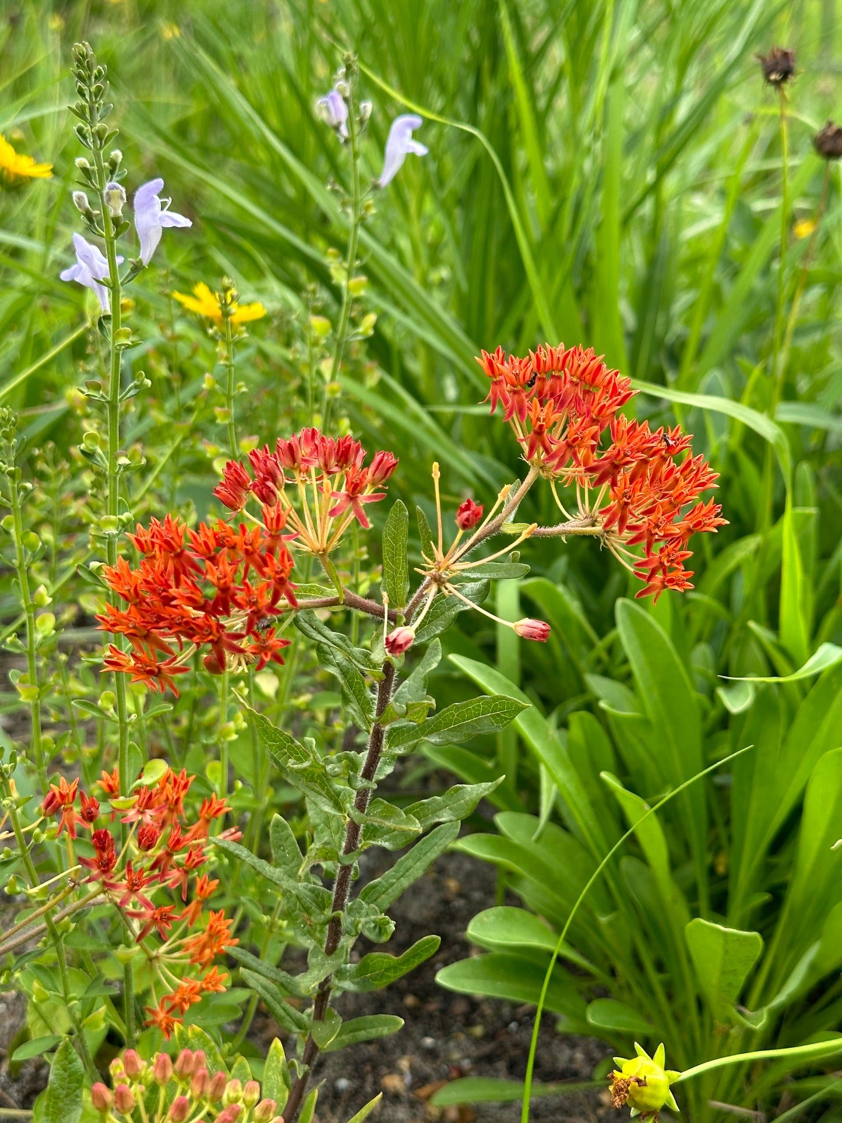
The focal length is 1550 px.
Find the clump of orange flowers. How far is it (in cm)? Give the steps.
Location: (156, 872)
Edges: (116, 768), (198, 999)
Span in pixels = sqrt((198 - 116)^2 + (999 - 768)^2) = 245 px
True span: about 7.8 cm
Depth = focal length * true span / span in pixels = 1550 * 7.8 / 245 = 49.3 cm
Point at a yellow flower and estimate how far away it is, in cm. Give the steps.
Location: (214, 309)
Edges: (173, 294), (263, 316)
Span in pixels = sqrt((263 - 173)^2 + (316 - 294)^2) = 93 px
True span: about 3.9 cm
Depth = focal length * true span / span in pixels = 1550 * 3.9 / 93 = 65.0 cm
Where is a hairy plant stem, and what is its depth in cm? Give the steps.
Location: (115, 486)
Edges: (88, 95), (128, 1046)
Span in pixels = sqrt((128 - 88)^2 + (1046 - 95)^2) = 952 px
True span: about 30.3 cm
Depth = focal length * true span / span in pixels = 1550 * 30.3 / 952 = 49.3 cm
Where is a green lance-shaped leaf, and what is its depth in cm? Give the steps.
Location: (460, 721)
Edges: (388, 741), (528, 703)
Span in pixels = sqrt((528 - 388)^2 + (741 - 703)^2) = 145 px
True span: about 4.4 cm
Depth = focal length * true span / span in pixels = 1550 * 4.4 / 145 = 47.0 cm
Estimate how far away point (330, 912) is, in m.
0.50
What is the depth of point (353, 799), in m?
0.48
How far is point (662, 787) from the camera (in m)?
0.66
